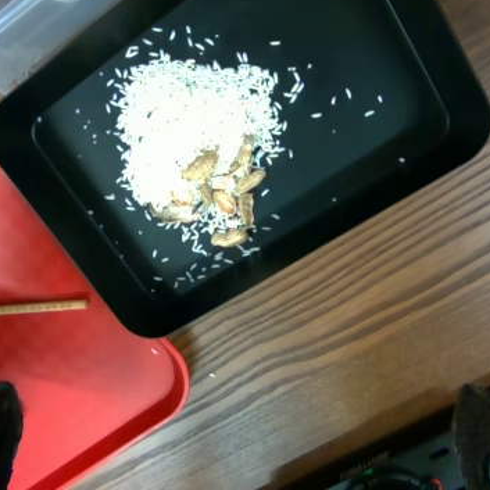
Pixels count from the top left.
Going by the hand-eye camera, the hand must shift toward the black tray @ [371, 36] up.
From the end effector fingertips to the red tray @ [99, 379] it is 31.5 centimeters.
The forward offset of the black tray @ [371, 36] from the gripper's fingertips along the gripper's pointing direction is 23.9 centimeters.
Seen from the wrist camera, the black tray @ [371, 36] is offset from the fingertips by 8.4 centimeters right.
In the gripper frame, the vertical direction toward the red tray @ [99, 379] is down.
